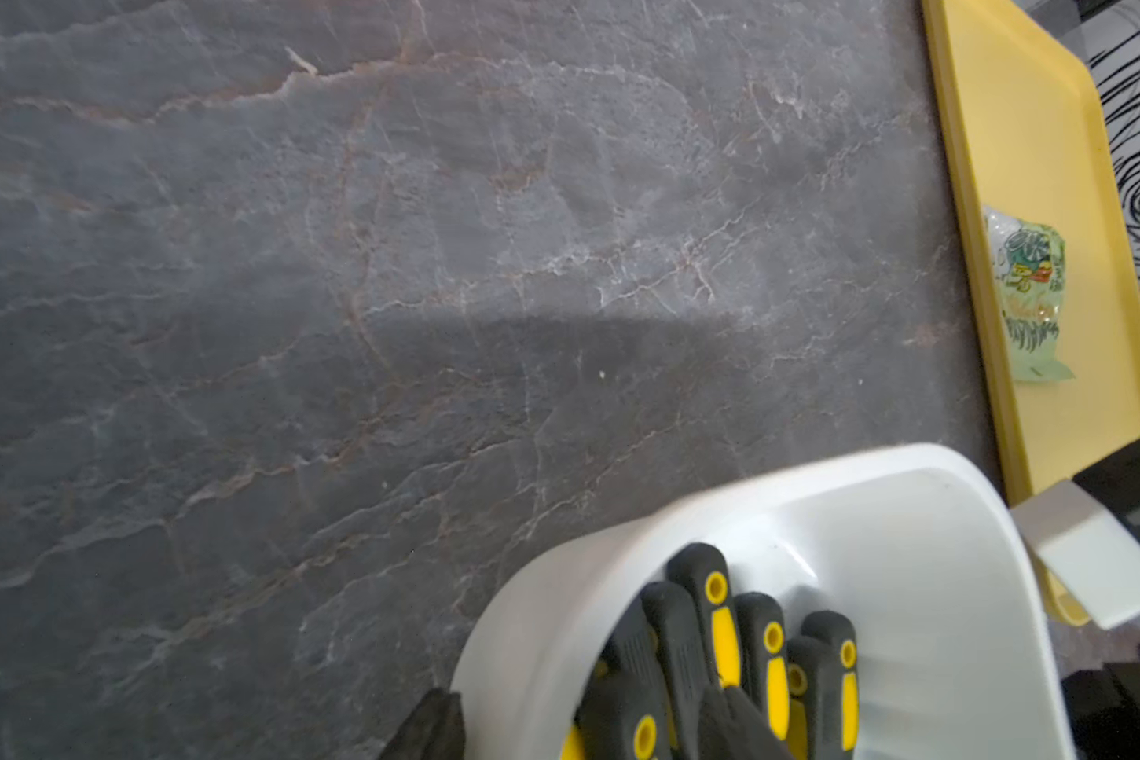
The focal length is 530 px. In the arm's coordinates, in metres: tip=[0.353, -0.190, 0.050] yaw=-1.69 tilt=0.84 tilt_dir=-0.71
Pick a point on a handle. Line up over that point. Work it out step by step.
Handle: pixel (760, 615)
Spot straight below the gripper: (488, 658)
Offset right in the picture ≈ 0.077 m
Offset up in the picture ≈ 0.006 m
Picture right, in the arm's axes = (cos(yaw), sin(yaw)) = (cos(-1.69), sin(-1.69)) = (-0.119, -0.993)
Picture up, in the arm's axes = (-sin(yaw), cos(yaw)) = (0.993, -0.119)
Move = offset right · picture right + offset up · picture up = 0.077 · (-0.119, -0.993) + 0.006 · (0.993, -0.119) = (-0.003, -0.077) m
Target = tip + move = (0.353, -0.190) + (-0.003, -0.077) = (0.350, -0.267) m
Distance to move = √((-0.003)² + (-0.077)²) = 0.077 m
Lined up to begin with (within 0.02 m)? 0.077 ≥ 0.02, so no
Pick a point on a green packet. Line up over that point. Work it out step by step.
Green packet: pixel (1028, 249)
Spot straight below the gripper: (488, 658)
Offset right in the picture ≈ 0.335 m
Offset up in the picture ≈ 0.184 m
Picture right, in the arm's axes = (cos(yaw), sin(yaw)) = (cos(-1.69), sin(-1.69)) = (-0.119, -0.993)
Picture up, in the arm's axes = (-sin(yaw), cos(yaw)) = (0.993, -0.119)
Move = offset right · picture right + offset up · picture up = 0.335 · (-0.119, -0.993) + 0.184 · (0.993, -0.119) = (0.143, -0.355) m
Target = tip + move = (0.353, -0.190) + (0.143, -0.355) = (0.496, -0.545) m
Distance to move = √(0.143² + (-0.355)²) = 0.383 m
Lined up to begin with (within 0.02 m)? 0.383 ≥ 0.02, so no
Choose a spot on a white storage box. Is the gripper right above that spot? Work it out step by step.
White storage box: pixel (881, 534)
Spot straight below the gripper: (488, 658)
Offset right in the picture ≈ 0.108 m
Offset up in the picture ≈ 0.028 m
Picture right, in the arm's axes = (cos(yaw), sin(yaw)) = (cos(-1.69), sin(-1.69)) = (-0.119, -0.993)
Picture up, in the arm's axes = (-sin(yaw), cos(yaw)) = (0.993, -0.119)
Move = offset right · picture right + offset up · picture up = 0.108 · (-0.119, -0.993) + 0.028 · (0.993, -0.119) = (0.015, -0.111) m
Target = tip + move = (0.353, -0.190) + (0.015, -0.111) = (0.368, -0.301) m
Distance to move = √(0.015² + (-0.111)²) = 0.112 m
Lined up (within 0.02 m)? 0.112 ≥ 0.02, so no
